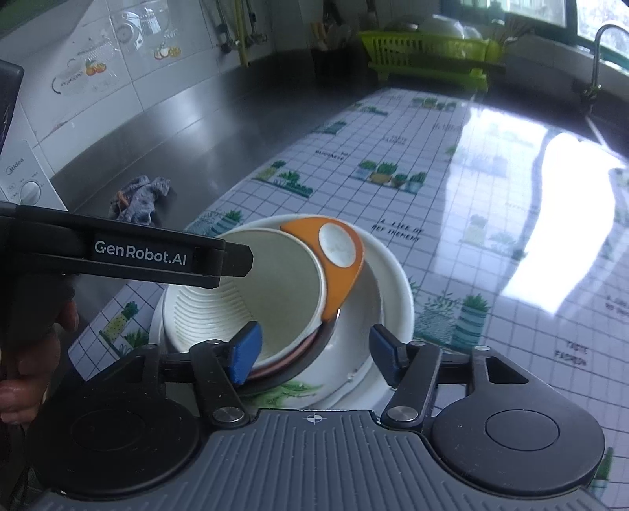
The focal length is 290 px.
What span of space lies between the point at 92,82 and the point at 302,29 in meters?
0.785

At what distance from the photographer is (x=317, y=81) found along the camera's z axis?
91.9 centimetres

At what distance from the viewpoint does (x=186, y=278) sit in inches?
3.49

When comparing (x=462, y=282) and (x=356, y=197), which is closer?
(x=462, y=282)

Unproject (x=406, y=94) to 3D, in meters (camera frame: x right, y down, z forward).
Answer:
(0.210, -0.388, 0.586)

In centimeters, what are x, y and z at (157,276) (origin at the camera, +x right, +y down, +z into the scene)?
(-5.0, 0.5, 8.3)

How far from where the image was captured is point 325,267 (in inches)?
7.55

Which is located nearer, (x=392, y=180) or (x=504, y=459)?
(x=504, y=459)

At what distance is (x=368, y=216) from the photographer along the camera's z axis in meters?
0.341

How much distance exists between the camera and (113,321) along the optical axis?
0.886ft

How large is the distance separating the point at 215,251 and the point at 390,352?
2.66 inches

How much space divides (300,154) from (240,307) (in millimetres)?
316

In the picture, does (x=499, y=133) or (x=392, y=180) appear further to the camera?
(x=499, y=133)

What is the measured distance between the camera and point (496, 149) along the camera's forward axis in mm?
405

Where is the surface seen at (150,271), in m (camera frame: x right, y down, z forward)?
(-0.052, 0.003, 0.082)

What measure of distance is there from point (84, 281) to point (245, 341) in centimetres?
46.1

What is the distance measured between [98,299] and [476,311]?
1.580 ft

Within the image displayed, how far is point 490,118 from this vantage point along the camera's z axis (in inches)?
18.34

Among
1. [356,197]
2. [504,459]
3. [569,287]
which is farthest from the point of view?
[356,197]

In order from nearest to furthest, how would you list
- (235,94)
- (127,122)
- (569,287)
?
(569,287)
(127,122)
(235,94)

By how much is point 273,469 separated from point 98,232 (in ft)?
0.279

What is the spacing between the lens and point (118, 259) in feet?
0.254

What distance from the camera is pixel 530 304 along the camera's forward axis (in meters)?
0.226
